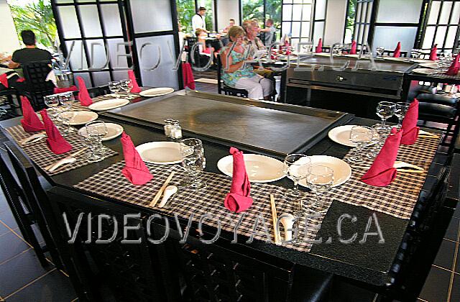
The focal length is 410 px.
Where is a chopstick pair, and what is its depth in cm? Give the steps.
Location: (162, 190)
Edges: (151, 206), (174, 171)
Size in the image = sqrt((174 - 151)^2 + (206 - 171)^2) = 42 px
Physical size: about 13.6 cm
Distance = focal length * physical size / size in the image = 410 * 13.6 / 42 = 132.8 cm
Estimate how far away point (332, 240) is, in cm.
117.6
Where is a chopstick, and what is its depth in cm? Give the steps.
Location: (274, 220)
Edges: (272, 194), (277, 244)
Size in the image = sqrt((277 - 272)^2 + (244 - 194)^2) = 50 px
Physical size: about 15.0 cm
Distance = focal length * physical size / size in the image = 410 * 15.0 / 50 = 123.0 cm
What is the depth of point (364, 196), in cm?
136.0
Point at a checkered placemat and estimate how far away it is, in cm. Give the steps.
Location: (203, 200)
Edges: (74, 185), (318, 224)
Size in the image = sqrt((318 - 74)^2 + (224 - 185)^2) = 247 px
Physical size: about 82.5 cm
Distance = focal length * physical size / size in the image = 410 * 82.5 / 247 = 136.9 cm
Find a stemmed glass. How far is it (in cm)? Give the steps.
Location: (297, 175)
Edges: (297, 154), (297, 212)
Size in the image = 212 - 154 = 58 px
Physical size: about 20.4 cm
Distance = focal length * physical size / size in the image = 410 * 20.4 / 58 = 144.2 cm
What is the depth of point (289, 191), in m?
1.402
